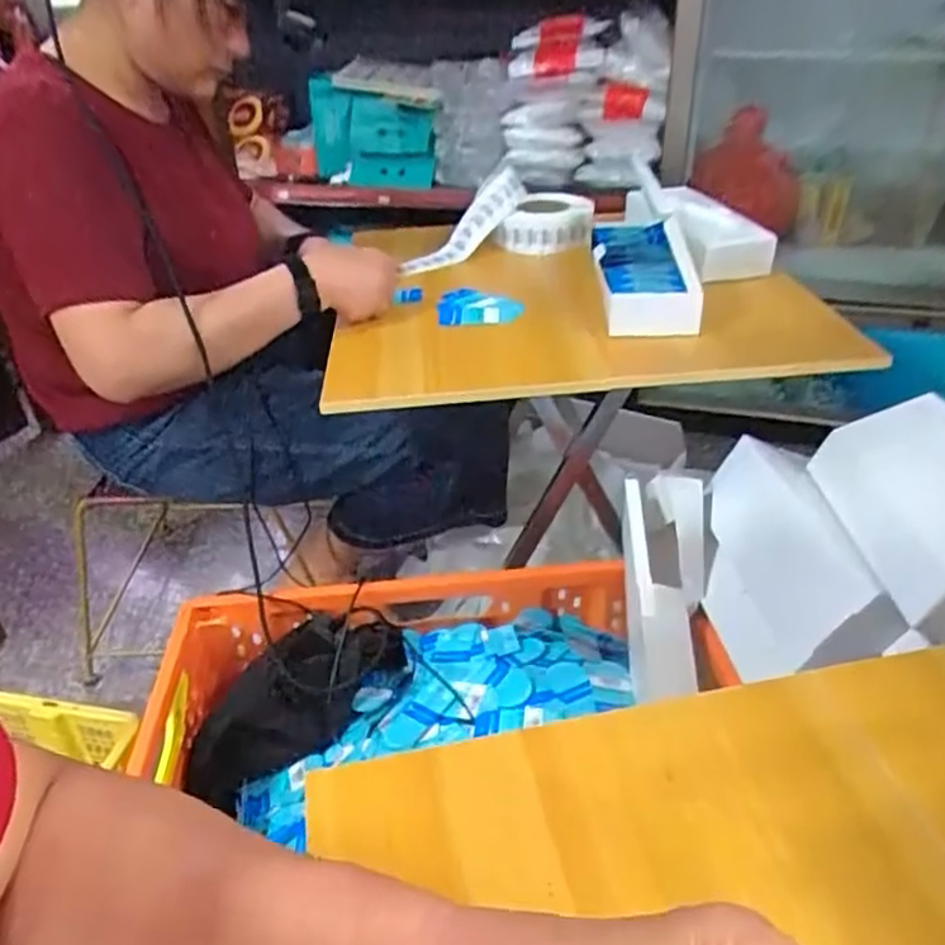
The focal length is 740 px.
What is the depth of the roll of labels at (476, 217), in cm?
115.1
